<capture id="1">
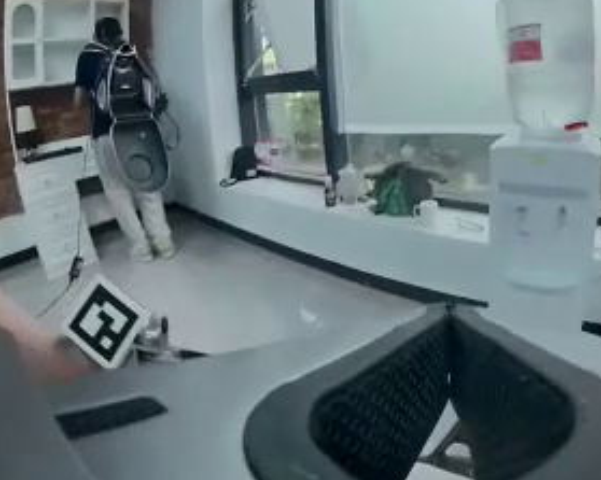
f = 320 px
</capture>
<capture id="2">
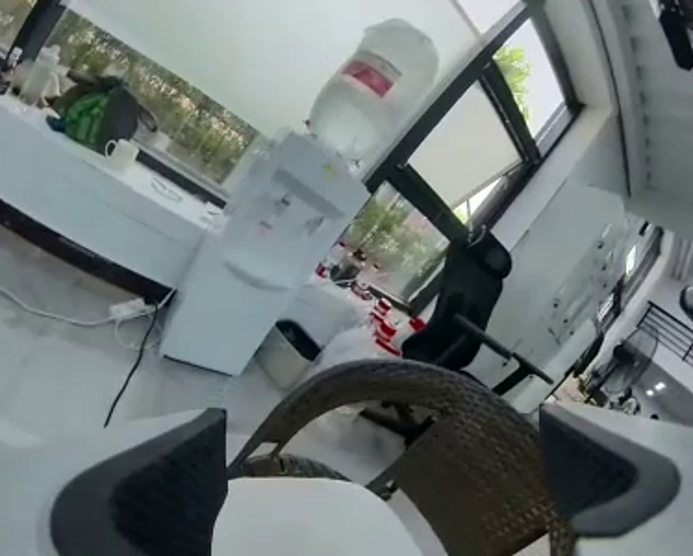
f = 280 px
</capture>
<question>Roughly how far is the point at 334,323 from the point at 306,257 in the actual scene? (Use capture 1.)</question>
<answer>Approximately 55 cm</answer>
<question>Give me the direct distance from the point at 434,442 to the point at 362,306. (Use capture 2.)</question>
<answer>Approximately 98 cm</answer>
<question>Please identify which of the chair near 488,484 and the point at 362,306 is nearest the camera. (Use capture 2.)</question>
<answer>The chair near 488,484</answer>
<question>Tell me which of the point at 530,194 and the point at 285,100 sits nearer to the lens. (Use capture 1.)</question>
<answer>The point at 530,194</answer>
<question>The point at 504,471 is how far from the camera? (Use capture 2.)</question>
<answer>Approximately 38 cm</answer>
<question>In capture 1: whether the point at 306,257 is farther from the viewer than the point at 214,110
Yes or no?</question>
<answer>No</answer>
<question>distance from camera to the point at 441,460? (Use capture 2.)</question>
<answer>Approximately 44 cm</answer>
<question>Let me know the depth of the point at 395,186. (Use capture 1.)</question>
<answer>Approximately 149 cm</answer>
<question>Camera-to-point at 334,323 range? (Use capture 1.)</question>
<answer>Approximately 153 cm</answer>
